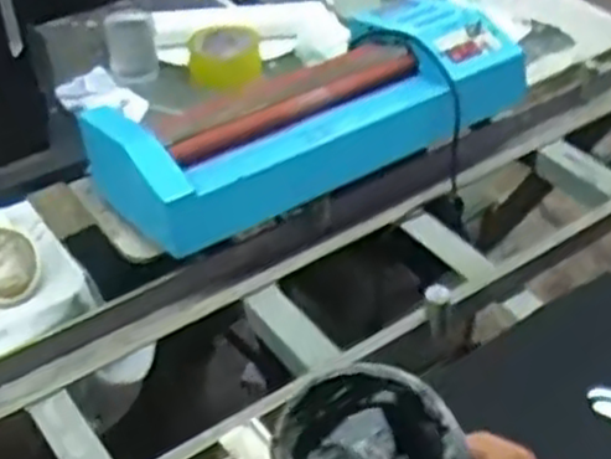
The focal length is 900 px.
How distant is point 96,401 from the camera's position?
973 mm

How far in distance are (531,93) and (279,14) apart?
0.367 metres

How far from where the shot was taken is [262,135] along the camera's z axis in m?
0.991

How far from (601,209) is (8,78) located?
71.8 centimetres

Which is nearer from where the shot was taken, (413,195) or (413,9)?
(413,195)

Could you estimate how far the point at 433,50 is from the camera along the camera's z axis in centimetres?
104.7

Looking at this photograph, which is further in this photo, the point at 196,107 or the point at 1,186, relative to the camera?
the point at 196,107

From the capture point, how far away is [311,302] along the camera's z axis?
5.362 feet

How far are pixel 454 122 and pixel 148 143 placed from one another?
1.187 feet

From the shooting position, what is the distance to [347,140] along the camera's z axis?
990mm

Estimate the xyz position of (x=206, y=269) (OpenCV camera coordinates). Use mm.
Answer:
(-108, 44, 977)

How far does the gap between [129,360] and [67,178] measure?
248 millimetres

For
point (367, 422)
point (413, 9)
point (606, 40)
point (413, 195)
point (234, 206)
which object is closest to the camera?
point (367, 422)

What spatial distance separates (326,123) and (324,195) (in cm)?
8.3

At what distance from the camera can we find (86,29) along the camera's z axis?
4.456ft

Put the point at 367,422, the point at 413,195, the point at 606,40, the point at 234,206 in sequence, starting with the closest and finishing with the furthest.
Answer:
the point at 367,422
the point at 234,206
the point at 413,195
the point at 606,40

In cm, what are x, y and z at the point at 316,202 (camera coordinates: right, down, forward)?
(1.2, -2.9, 98.8)

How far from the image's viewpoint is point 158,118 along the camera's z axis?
3.928 feet

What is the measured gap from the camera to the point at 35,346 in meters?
0.911

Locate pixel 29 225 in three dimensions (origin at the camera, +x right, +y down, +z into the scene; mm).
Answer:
(-310, -5, 1006)

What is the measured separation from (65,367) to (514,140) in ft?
1.947

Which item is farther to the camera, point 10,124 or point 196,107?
point 196,107

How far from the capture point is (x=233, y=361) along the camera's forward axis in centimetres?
184.0
